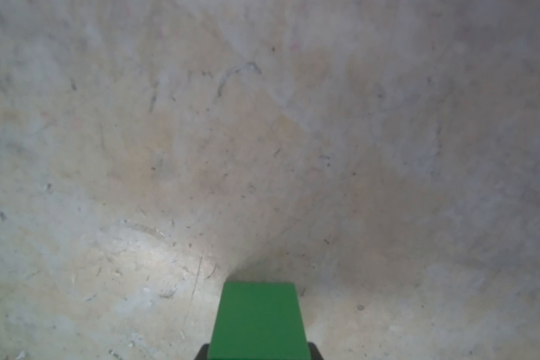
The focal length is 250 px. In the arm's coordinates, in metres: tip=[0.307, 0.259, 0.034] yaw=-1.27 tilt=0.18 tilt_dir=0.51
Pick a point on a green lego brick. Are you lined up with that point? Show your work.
Green lego brick: pixel (257, 328)
Where the gripper would land: (262, 348)
Gap right in the picture ≈ -0.002 m
Gap up in the picture ≈ 0.013 m
Picture right, in the arm's axes = (cos(yaw), sin(yaw)) = (cos(-1.27), sin(-1.27)) = (0.296, -0.955)
Picture up, in the arm's axes = (-sin(yaw), cos(yaw)) = (0.955, 0.296)
Move = gap right × picture right + gap up × picture up = -0.002 × (0.296, -0.955) + 0.013 × (0.955, 0.296) = (0.012, 0.006) m
New position = tip + move = (0.307, 0.259) + (0.012, 0.006) = (0.319, 0.265) m
Distance to move = √(0.012² + 0.006²) = 0.013 m
Lined up (within 0.02 m)? 0.013 < 0.02, so yes
